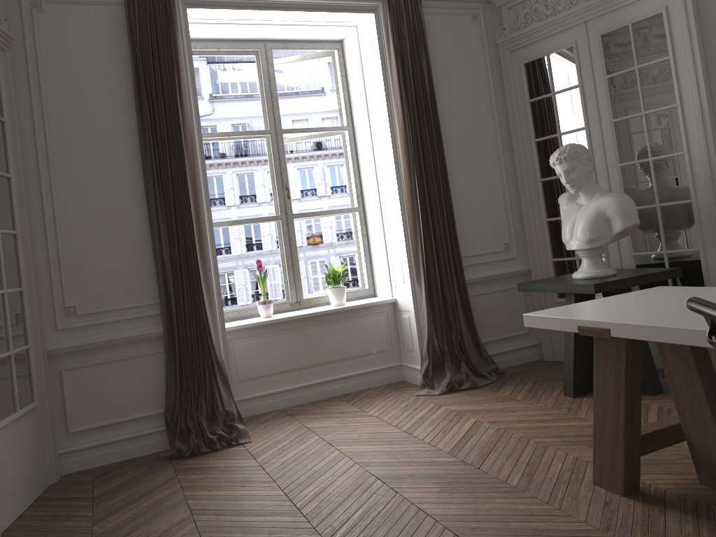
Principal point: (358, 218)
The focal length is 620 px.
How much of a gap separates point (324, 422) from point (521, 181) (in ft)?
8.44

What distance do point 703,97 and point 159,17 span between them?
12.1 ft

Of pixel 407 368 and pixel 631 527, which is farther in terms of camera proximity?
pixel 407 368

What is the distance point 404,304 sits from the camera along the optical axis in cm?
503

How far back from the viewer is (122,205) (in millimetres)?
4123

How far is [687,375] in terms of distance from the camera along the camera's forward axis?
2.57 m

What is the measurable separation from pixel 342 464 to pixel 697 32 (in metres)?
3.54

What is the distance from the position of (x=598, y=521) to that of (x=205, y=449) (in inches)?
95.6

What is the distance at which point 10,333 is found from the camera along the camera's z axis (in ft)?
11.0

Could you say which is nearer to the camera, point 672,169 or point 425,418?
point 425,418

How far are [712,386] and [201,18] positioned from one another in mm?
4084

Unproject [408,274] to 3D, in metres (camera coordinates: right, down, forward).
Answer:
(0.40, 0.45, 4.90)

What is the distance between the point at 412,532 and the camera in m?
2.48

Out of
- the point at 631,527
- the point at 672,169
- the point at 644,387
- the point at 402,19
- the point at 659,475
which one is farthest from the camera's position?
the point at 402,19

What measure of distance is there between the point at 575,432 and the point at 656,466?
0.60 m

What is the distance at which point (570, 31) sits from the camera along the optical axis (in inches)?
189

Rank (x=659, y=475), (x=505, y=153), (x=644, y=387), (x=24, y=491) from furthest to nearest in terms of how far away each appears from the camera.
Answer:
(x=505, y=153)
(x=644, y=387)
(x=24, y=491)
(x=659, y=475)

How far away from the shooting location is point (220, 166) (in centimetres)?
797

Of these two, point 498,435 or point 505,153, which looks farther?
point 505,153

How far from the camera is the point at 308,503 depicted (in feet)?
9.55

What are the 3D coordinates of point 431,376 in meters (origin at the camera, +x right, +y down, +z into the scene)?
(0.56, 1.20, 4.70)

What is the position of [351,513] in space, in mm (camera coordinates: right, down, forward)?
(-29, 1306, 2733)

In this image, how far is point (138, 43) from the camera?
163 inches
